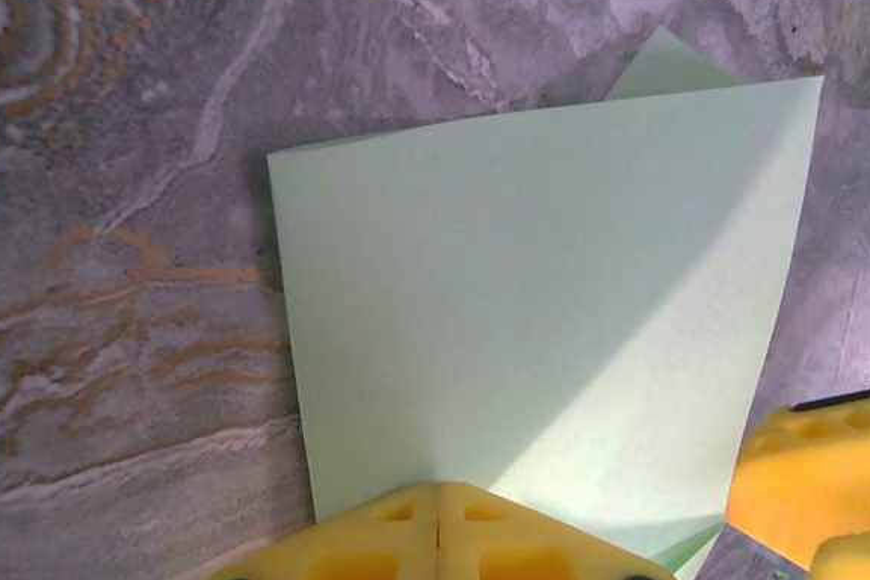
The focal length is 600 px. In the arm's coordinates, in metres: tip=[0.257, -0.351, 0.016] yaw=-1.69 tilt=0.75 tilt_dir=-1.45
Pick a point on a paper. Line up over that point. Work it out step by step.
Paper: pixel (532, 296)
Spot straight below the gripper: (425, 512)
Error right in the picture ≈ 0.016 m
Error up in the picture ≈ 0.034 m
Picture right, in the arm's axes = (cos(yaw), sin(yaw)) = (cos(-1.69), sin(-1.69)) = (-0.119, -0.993)
Picture up, in the arm's axes = (-sin(yaw), cos(yaw)) = (0.993, -0.119)
Move = error right × picture right + error up × picture up = 0.016 × (-0.119, -0.993) + 0.034 × (0.993, -0.119) = (0.032, -0.020) m
Goal = tip + move = (0.257, -0.351) + (0.032, -0.020) = (0.289, -0.371) m
Length of the move = √(0.032² + (-0.020)²) = 0.038 m
Lined up to begin with (within 0.02 m)? 0.038 ≥ 0.02, so no
